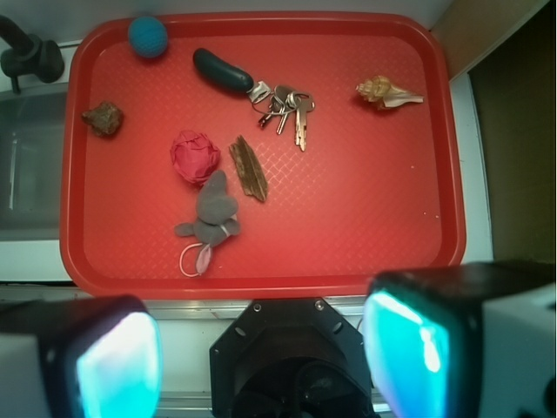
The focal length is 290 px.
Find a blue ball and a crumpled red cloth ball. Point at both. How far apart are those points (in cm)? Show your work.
Blue ball: at (149, 37), depth ~ 28.4 cm
Crumpled red cloth ball: at (193, 158), depth ~ 27.7 cm
Difference across the image ~ 13.8 cm
Depth difference = 28.4 - 27.7 = 0.7 cm
Total distance = sqrt(difference across the image**2 + depth difference**2) = sqrt(13.8**2 + 0.7**2) = 13.8 cm
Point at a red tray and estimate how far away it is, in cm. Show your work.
Location: (365, 244)
Edges: (63, 159), (456, 150)
Size in the image = sqrt((456 - 63)**2 + (159 - 150)**2) = 393 px
Real size ~ 41.1 cm
Distance from the camera = focal length * real size / size in the image = 290 * 41.1 / 393 = 30.3 cm
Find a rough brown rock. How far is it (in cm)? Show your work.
Location: (102, 117)
Edges: (94, 107), (116, 132)
Size in the image = sqrt((116 - 94)**2 + (132 - 107)**2) = 33 px
Real size ~ 3.5 cm
Distance from the camera = focal length * real size / size in the image = 290 * 3.5 / 33 = 30.8 cm
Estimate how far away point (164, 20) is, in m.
0.297
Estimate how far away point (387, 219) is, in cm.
29.8
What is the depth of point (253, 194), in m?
0.295
